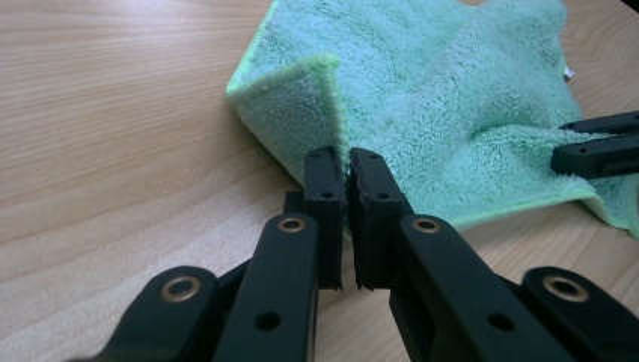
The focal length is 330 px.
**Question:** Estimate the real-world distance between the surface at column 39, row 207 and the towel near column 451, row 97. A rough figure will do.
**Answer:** roughly 175 millimeters

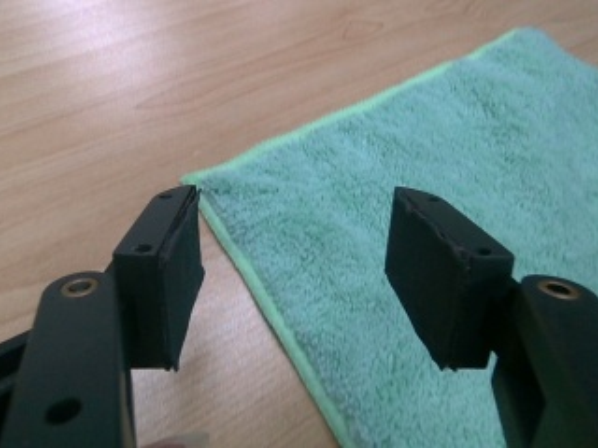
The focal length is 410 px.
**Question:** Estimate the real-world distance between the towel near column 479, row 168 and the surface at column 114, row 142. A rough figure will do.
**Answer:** roughly 166 millimeters

